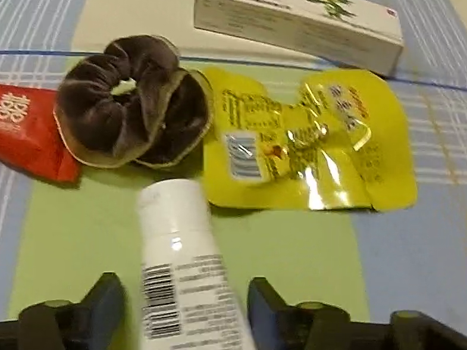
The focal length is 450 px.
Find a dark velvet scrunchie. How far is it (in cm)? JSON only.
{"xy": [129, 115], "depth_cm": 18.0}
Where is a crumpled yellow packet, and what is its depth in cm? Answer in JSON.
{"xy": [308, 138], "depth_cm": 20.0}
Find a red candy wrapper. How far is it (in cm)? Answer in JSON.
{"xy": [6, 128], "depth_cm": 18.5}
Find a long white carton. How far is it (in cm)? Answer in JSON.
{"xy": [298, 17], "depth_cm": 23.7}
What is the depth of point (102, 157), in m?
0.18
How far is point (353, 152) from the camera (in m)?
0.20
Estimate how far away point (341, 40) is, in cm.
24.1
